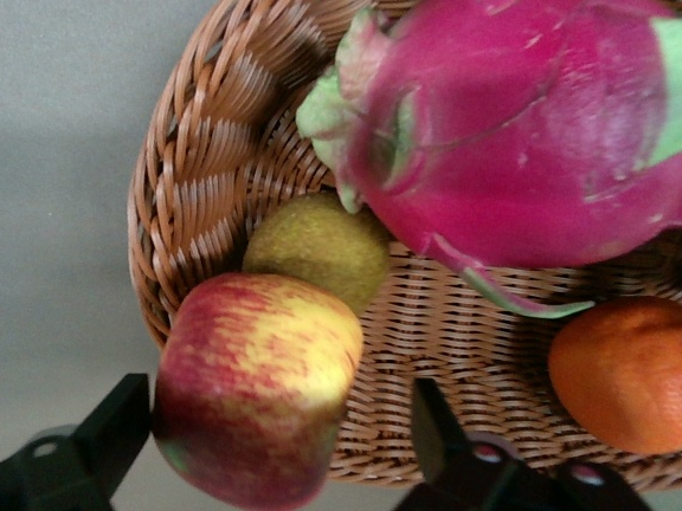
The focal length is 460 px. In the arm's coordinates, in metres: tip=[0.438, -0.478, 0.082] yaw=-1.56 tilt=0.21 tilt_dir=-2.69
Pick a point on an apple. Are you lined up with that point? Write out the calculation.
Apple: at (263, 350)
Going straight down, the gripper lands at: (281, 405)
Error right in the image ≈ -0.005 m
Error up in the image ≈ 0.039 m
Image right, in the arm's axes = (cos(yaw), sin(yaw)) = (cos(-1.56), sin(-1.56)) = (0.011, -1.000)
Image up, in the arm's axes = (-sin(yaw), cos(yaw)) = (1.000, 0.011)
Move = error right × image right + error up × image up = -0.005 × (0.011, -1.000) + 0.039 × (1.000, 0.011) = (0.039, 0.005) m
New position = tip + move = (0.438, -0.478) + (0.039, 0.005) = (0.477, -0.473) m
Distance to move = √(0.039² + 0.005²) = 0.039 m
Lined up (within 0.02 m)? 0.039 ≥ 0.02, so no
